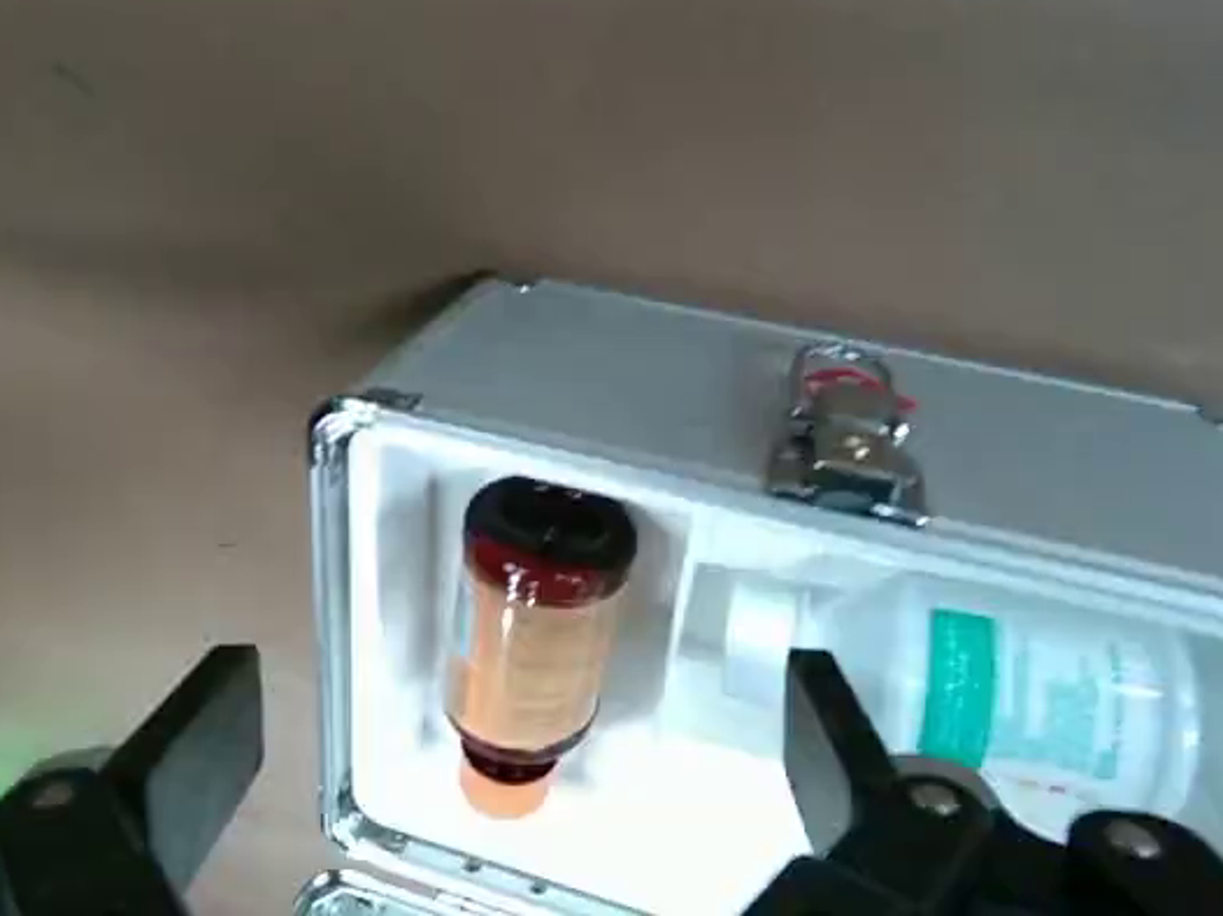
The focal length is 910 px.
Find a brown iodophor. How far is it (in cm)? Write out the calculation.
Location: (531, 649)
Endpoints: (459, 634), (603, 670)
Size in the image = √((603 − 459)² + (670 − 634)²) = 148 px
Actual size ≈ 3.8 cm
Distance = focal length × actual size ÷ size in the image = 910 × 3.8 ÷ 148 = 23.4 cm
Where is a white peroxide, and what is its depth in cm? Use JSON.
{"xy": [1026, 693], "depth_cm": 19.3}
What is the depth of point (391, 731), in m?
0.267
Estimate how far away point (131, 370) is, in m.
0.382
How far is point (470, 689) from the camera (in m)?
0.234
